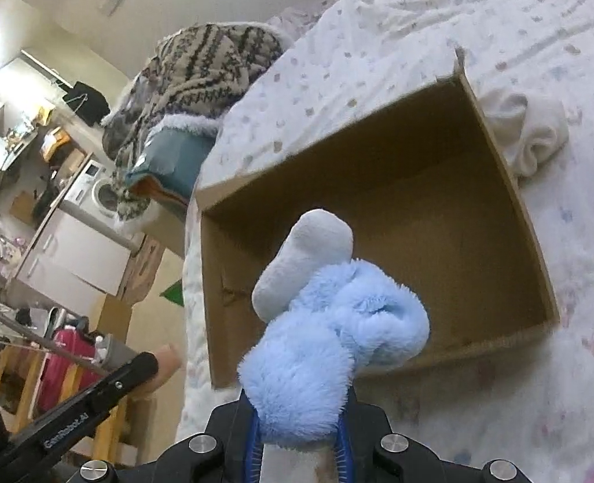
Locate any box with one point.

(456, 271)

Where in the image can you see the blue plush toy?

(337, 332)

